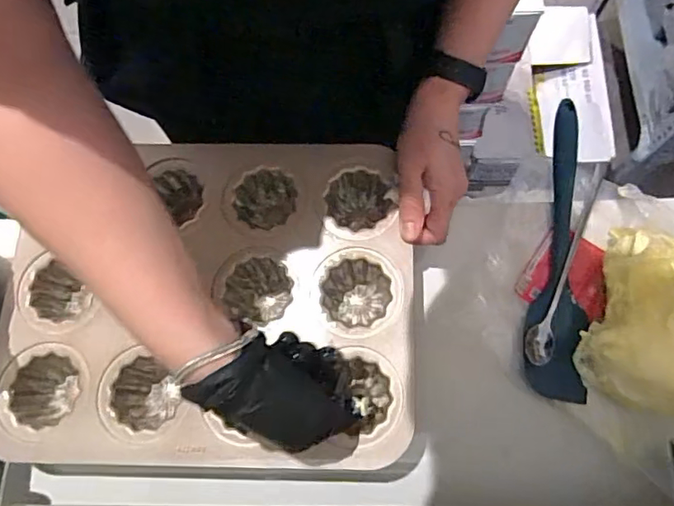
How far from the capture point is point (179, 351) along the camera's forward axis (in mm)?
303

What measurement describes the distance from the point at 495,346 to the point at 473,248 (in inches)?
3.40

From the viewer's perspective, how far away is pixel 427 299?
468mm

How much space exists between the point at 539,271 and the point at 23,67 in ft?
1.338

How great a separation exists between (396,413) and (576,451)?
0.149m

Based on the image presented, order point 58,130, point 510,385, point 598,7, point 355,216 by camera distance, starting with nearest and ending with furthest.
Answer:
point 58,130
point 510,385
point 355,216
point 598,7

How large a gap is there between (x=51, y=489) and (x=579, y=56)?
4.350ft

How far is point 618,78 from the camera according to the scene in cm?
126.9

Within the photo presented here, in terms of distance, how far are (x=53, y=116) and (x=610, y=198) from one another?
0.438m

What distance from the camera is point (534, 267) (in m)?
0.469

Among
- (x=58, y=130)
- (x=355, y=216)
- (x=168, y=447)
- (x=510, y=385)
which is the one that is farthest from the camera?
(x=355, y=216)

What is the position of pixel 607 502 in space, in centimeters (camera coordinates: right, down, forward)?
(20.2, 18.4, 40.2)

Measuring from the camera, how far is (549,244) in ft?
1.548

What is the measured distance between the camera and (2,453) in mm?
410

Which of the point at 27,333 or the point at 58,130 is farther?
the point at 27,333

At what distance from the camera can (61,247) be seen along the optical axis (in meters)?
0.296

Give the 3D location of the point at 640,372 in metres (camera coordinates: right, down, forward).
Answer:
(0.215, 0.084, 0.377)

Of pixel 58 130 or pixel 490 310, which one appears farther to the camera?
pixel 490 310

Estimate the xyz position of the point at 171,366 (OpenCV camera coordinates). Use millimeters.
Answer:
(-90, 61, 303)

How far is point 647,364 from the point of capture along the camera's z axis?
0.374 meters

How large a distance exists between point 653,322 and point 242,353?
0.302m

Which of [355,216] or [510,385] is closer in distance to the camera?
[510,385]

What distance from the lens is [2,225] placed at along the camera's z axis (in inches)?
19.07
